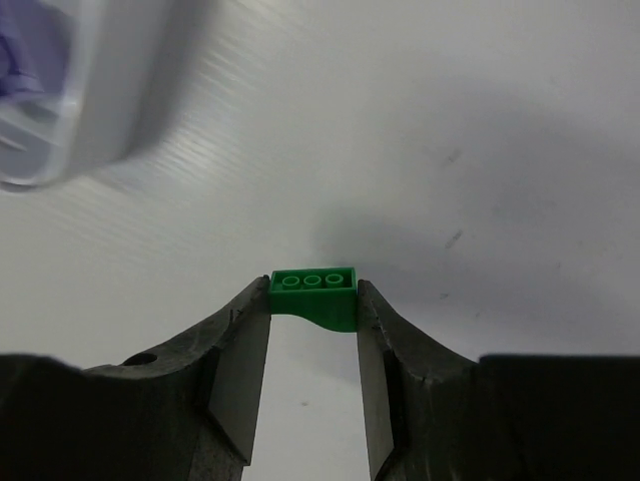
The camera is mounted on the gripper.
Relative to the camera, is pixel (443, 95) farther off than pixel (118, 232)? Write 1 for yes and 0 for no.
0
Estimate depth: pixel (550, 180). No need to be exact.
15 cm
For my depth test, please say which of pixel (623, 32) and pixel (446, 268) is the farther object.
pixel (446, 268)
